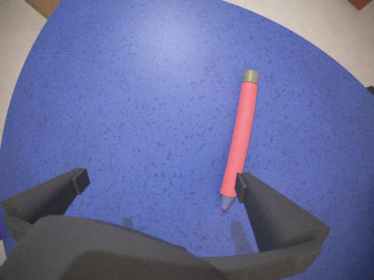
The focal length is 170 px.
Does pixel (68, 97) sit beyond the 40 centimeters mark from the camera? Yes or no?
No.
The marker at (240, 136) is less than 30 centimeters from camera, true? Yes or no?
Yes.
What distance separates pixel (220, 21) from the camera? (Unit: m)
About 0.162 meters from the camera.
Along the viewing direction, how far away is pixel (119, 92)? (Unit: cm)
It's about 16.4 centimeters away.
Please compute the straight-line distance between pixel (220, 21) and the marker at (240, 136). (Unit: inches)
My estimate is 5.2 inches.
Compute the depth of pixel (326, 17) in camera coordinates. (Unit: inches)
Roughly 36.8 inches from the viewpoint.
